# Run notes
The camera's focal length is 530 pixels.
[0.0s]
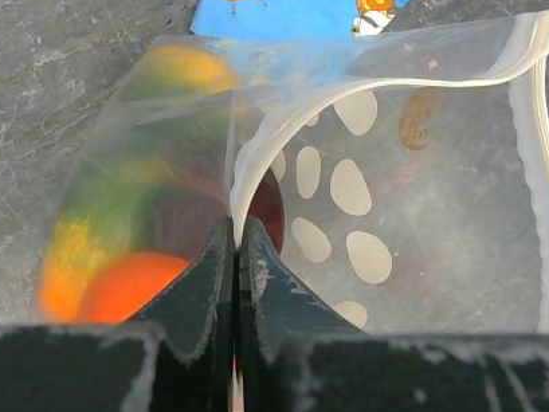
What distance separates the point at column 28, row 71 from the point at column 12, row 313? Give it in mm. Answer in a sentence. In the real scene, the point at column 28, row 71 and the point at column 12, row 313 are separated by 158 mm, point to point.
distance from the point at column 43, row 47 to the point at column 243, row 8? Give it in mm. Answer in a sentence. The actual distance between the point at column 43, row 47 and the point at column 243, row 8 is close to 144 mm.
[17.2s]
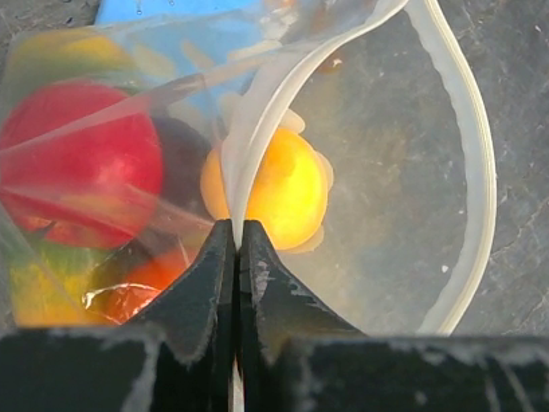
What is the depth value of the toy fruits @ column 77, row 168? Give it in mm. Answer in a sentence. Relative to the camera, the toy fruits @ column 77, row 168 sit at a depth of 219 mm.
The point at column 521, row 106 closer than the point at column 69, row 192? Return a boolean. false
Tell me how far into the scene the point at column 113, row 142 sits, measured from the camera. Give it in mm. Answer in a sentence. The z-distance from the camera to the point at column 113, row 142 is 227 mm.
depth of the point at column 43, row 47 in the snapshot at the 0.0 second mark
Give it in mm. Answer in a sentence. The point at column 43, row 47 in the snapshot at the 0.0 second mark is at a depth of 338 mm.
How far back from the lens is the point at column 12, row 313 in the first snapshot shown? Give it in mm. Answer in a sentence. Looking through the camera, the point at column 12, row 313 in the first snapshot shown is about 328 mm away.
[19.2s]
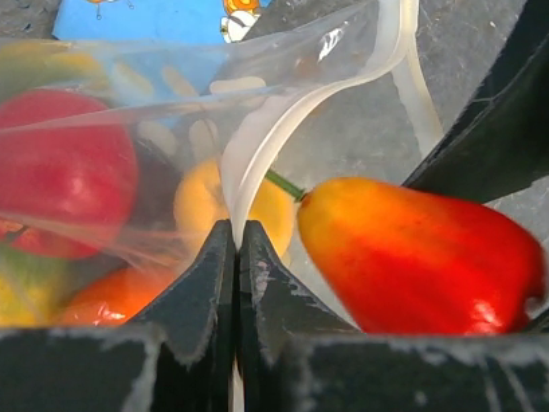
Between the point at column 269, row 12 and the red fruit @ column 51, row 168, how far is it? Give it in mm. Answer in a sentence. Going straight from the red fruit @ column 51, row 168 to the point at column 269, row 12 covers 269 mm.
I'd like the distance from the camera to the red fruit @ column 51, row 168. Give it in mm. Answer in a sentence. The range from the camera to the red fruit @ column 51, row 168 is 216 mm.
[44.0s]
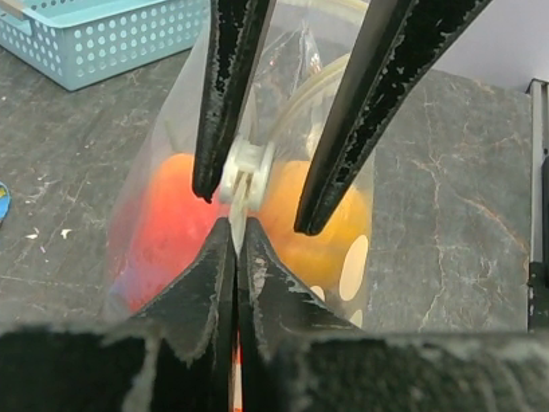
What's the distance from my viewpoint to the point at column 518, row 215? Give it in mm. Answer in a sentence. Relative to the camera, the point at column 518, row 215 sits at a depth of 506 mm.
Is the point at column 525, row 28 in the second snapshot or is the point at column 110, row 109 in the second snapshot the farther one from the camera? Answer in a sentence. Between the point at column 110, row 109 in the second snapshot and the point at column 525, row 28 in the second snapshot, the one that lies farther from the camera is the point at column 525, row 28 in the second snapshot.
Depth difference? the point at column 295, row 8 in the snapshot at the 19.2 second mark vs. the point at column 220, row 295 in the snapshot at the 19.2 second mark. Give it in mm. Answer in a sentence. The depth gap between the point at column 220, row 295 in the snapshot at the 19.2 second mark and the farther point at column 295, row 8 in the snapshot at the 19.2 second mark is 345 mm.
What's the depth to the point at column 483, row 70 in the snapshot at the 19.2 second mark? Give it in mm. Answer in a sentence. The camera is separated from the point at column 483, row 70 in the snapshot at the 19.2 second mark by 555 mm.
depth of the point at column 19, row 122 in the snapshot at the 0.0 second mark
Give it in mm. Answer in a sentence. The range from the camera to the point at column 19, row 122 in the snapshot at the 0.0 second mark is 332 mm.
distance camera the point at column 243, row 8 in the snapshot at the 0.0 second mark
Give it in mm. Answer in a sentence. The point at column 243, row 8 in the snapshot at the 0.0 second mark is at a depth of 375 mm.
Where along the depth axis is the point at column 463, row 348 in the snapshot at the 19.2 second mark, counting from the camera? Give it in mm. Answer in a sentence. Looking through the camera, the point at column 463, row 348 in the snapshot at the 19.2 second mark is about 35 mm away.
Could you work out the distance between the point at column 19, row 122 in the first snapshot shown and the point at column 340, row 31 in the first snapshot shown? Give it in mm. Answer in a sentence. The distance separating the point at column 19, row 122 in the first snapshot shown and the point at column 340, row 31 in the first snapshot shown is roughly 242 mm.
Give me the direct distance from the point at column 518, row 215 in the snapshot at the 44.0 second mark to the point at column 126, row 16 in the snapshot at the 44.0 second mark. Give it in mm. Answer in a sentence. The 3D distance between the point at column 518, row 215 in the snapshot at the 44.0 second mark and the point at column 126, row 16 in the snapshot at the 44.0 second mark comes to 455 mm.
